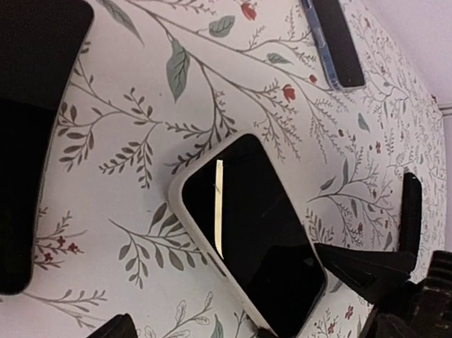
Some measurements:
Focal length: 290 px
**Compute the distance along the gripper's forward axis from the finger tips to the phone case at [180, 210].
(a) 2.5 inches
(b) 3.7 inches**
(a) 2.5 inches

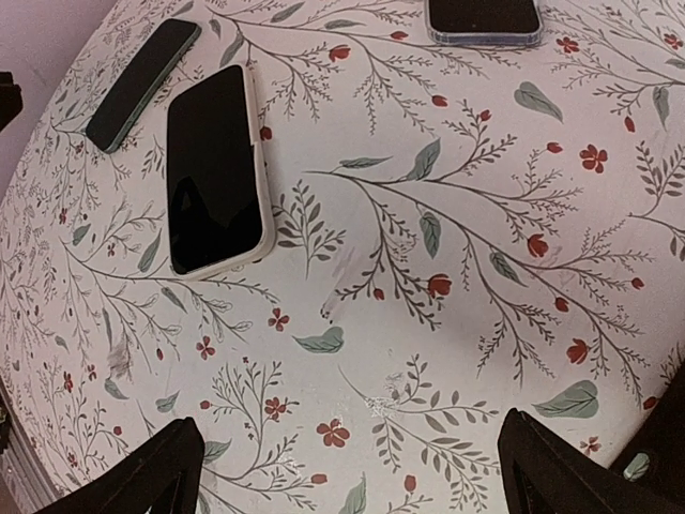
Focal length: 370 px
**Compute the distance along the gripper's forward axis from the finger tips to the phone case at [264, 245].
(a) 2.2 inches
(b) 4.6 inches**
(b) 4.6 inches

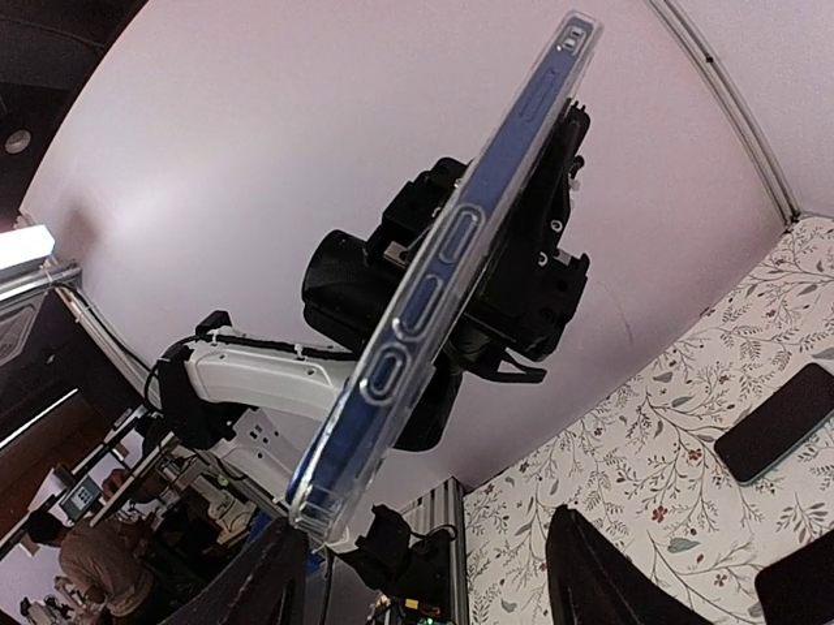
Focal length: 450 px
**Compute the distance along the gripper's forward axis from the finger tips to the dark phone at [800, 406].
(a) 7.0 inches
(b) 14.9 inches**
(a) 7.0 inches

